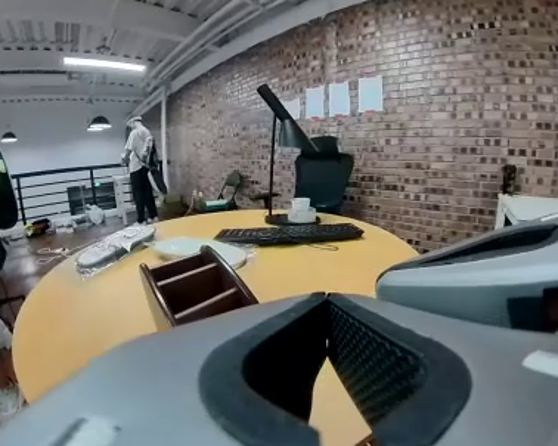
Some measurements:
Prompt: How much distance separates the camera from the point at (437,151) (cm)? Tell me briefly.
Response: Its depth is about 128 centimeters.

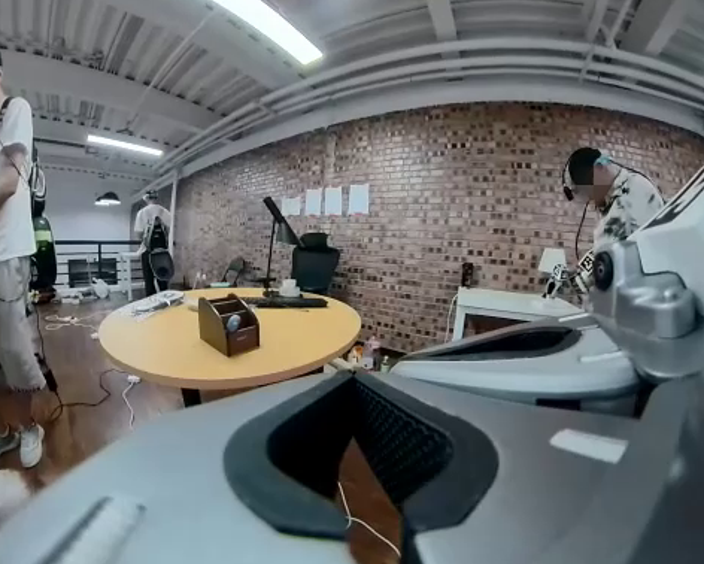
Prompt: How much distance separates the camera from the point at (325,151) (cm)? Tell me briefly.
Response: Its depth is about 227 centimeters.

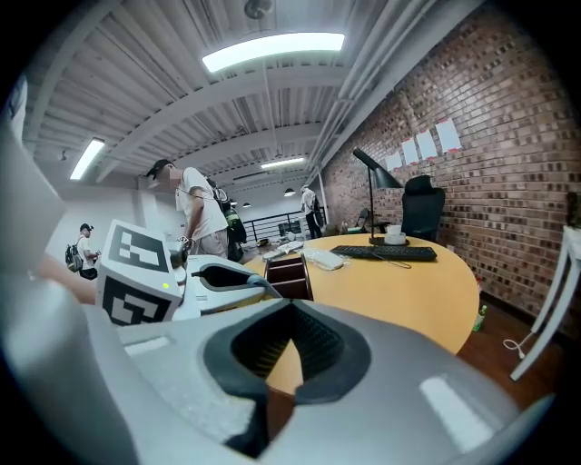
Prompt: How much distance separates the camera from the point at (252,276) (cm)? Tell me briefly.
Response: Its depth is about 19 centimeters.

